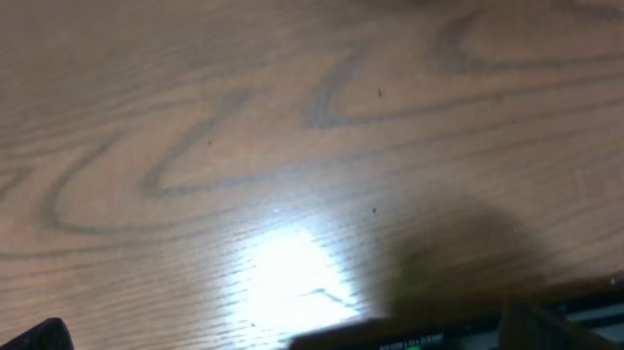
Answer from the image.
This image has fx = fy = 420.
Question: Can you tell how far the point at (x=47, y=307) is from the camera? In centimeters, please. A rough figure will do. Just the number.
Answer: 34

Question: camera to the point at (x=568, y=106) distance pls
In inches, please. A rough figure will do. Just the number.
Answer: 11

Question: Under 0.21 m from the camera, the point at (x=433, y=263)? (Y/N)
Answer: N.

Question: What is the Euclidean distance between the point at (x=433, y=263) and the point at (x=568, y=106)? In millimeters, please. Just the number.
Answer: 136

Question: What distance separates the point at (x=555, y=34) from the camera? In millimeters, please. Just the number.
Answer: 285

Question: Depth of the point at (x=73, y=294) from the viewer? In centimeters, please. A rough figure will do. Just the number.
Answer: 34

